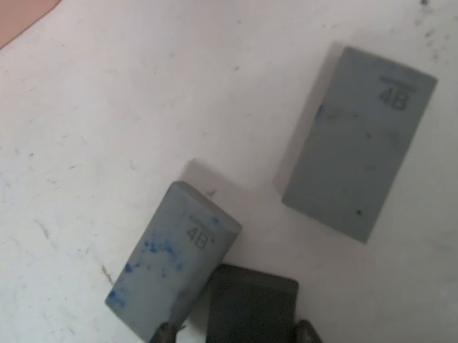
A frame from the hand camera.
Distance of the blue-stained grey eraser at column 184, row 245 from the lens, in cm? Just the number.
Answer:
9.6
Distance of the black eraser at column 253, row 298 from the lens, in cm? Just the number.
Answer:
9.0
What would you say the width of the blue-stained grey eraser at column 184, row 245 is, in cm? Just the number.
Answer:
2.4
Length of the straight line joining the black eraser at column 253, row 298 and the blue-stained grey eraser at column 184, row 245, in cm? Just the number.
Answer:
2.5
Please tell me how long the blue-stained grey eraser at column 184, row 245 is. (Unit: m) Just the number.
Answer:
0.045
